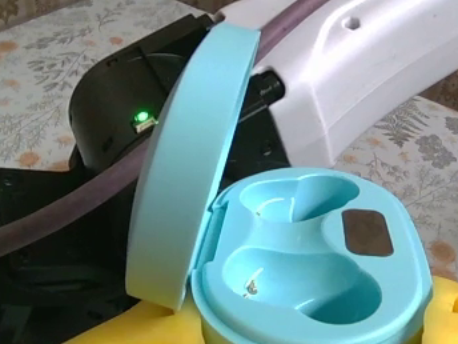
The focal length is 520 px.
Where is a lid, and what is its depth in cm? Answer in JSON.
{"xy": [192, 136], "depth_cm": 6.5}
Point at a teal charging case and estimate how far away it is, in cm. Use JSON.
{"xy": [301, 263], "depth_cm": 8.9}
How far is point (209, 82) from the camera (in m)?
0.072
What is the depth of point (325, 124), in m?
0.186
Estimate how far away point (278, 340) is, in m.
0.070
